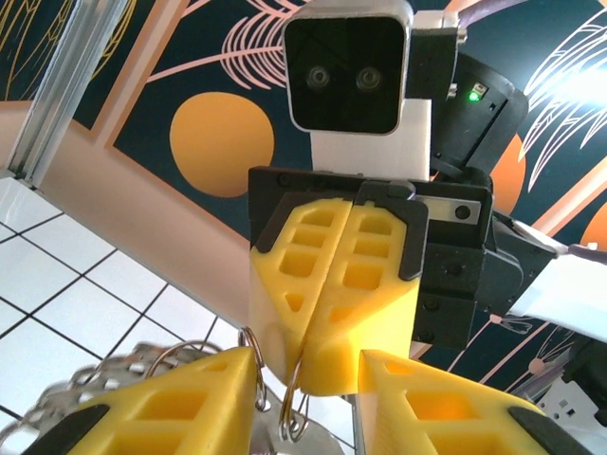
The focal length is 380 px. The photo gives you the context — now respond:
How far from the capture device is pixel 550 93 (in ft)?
1.846

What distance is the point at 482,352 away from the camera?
0.738 m

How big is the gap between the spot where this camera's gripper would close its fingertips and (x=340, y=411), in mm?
633

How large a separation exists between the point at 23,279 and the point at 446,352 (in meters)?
0.718

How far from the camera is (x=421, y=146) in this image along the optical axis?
15.6cm

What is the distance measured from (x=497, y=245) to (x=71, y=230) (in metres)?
0.594

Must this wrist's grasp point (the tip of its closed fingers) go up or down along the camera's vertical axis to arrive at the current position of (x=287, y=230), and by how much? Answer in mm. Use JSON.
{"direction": "up", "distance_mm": 34}

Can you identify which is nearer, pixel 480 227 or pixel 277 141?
pixel 480 227

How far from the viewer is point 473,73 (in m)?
0.193

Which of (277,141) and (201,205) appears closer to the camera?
(277,141)

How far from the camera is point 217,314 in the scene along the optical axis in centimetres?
65.1

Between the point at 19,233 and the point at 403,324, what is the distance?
0.588 metres

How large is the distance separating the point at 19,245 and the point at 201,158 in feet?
0.953

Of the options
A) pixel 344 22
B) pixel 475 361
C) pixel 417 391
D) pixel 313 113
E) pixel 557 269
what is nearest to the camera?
pixel 417 391

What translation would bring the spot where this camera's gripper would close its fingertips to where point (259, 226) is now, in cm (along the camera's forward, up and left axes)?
(7.6, 3.6, 2.0)

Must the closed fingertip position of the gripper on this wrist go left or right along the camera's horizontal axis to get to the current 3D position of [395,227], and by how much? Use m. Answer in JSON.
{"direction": "right", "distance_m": 0.029}

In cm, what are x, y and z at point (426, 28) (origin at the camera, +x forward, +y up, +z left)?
(12.7, 6.9, -4.3)

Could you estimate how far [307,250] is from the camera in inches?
4.52

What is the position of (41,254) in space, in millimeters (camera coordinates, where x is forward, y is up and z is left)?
(512, -34, 359)

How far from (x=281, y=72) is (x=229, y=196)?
0.739 ft

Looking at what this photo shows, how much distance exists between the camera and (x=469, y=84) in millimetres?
195

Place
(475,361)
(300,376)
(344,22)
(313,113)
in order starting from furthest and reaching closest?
(475,361) > (313,113) > (344,22) > (300,376)

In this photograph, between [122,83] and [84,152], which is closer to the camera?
[122,83]

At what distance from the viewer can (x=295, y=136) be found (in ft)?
2.025

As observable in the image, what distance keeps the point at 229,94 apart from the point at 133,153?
0.660 feet

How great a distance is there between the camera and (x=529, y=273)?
250 mm

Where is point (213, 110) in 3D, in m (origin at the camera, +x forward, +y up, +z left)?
(0.612, 0.195, 0.144)
